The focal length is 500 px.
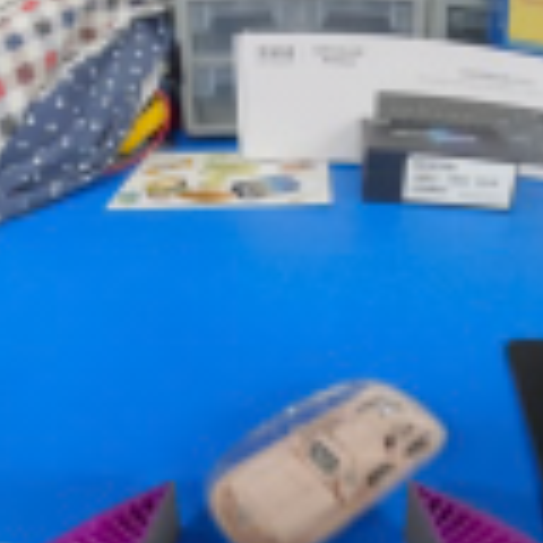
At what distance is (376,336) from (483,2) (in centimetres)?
42.1

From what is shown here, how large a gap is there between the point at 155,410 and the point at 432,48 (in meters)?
0.421

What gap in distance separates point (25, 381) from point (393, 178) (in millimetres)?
338

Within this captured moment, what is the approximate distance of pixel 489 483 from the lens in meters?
0.197

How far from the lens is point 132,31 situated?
1.678 feet

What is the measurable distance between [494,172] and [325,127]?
0.184 m

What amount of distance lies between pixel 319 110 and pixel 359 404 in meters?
0.357

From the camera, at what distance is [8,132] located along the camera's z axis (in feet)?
1.386

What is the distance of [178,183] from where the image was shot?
0.498 m

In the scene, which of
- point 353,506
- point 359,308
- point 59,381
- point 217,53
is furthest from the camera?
point 217,53

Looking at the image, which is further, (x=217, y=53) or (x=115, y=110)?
(x=217, y=53)

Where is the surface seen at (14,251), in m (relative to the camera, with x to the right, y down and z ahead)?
(-0.230, -0.020, 0.400)

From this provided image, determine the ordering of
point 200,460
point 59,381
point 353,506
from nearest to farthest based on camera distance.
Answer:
1. point 353,506
2. point 200,460
3. point 59,381

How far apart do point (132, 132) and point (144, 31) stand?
4.91 inches

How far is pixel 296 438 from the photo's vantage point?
0.209 metres

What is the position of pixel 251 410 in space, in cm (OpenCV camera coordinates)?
(-1.0, 7.0, 24.6)

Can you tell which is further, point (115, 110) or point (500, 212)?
point (115, 110)

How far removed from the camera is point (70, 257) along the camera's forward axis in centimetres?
38.5

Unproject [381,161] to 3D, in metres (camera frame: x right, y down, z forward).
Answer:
(0.097, -0.098, 0.423)

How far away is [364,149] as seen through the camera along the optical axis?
16.71 inches

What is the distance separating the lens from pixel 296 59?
1.543 feet

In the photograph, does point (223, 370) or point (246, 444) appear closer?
point (246, 444)

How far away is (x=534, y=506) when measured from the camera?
183 mm
